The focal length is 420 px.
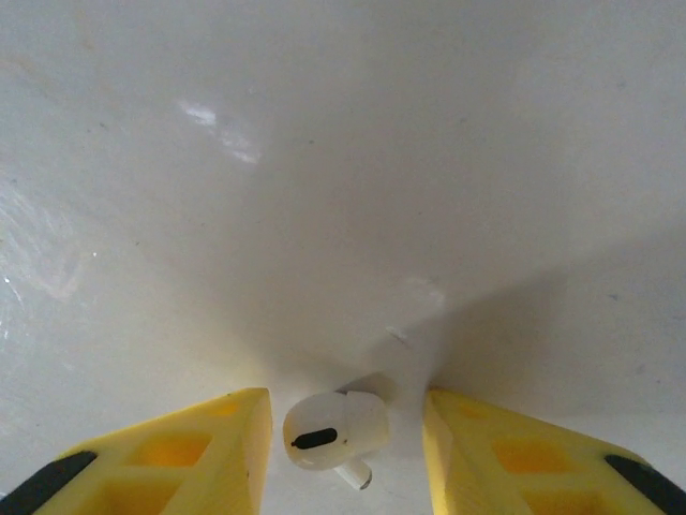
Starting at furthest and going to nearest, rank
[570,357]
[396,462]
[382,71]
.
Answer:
[396,462] > [570,357] > [382,71]

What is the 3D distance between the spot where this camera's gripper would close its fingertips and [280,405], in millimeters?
18

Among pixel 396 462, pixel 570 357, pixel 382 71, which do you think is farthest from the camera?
pixel 396 462

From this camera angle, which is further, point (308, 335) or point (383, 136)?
point (308, 335)

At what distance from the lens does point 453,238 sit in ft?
0.23

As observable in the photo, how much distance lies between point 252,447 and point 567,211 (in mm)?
67

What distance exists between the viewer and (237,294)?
0.277 feet

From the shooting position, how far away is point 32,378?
114 millimetres

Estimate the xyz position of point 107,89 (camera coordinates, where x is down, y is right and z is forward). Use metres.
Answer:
(-0.026, -0.036, 0.065)

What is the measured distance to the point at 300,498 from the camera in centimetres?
12.7

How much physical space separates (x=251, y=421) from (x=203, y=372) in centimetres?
2.9

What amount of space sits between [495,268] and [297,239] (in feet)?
0.11

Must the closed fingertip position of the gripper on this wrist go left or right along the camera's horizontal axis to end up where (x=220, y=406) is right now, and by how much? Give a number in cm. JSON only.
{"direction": "left", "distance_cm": 2.4}

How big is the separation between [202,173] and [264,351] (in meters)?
0.04

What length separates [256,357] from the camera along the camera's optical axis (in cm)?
9.4

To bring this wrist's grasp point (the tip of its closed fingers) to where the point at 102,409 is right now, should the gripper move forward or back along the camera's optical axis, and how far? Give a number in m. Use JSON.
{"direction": "forward", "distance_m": 0.023}

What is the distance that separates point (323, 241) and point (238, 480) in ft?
0.14

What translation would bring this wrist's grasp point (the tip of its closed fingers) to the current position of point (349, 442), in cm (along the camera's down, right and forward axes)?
(0.5, 0.1, -0.7)

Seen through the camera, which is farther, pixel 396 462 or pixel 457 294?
pixel 396 462

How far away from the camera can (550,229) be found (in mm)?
66

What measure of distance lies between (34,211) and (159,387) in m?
0.05

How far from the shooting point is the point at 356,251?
0.244ft

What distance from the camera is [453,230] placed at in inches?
2.72

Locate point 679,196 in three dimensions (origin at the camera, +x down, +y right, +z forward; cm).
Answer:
(-0.9, 4.9, 6.0)

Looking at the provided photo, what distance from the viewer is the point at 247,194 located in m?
0.07

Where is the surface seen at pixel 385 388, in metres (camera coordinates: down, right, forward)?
(0.029, 0.010, 0.093)
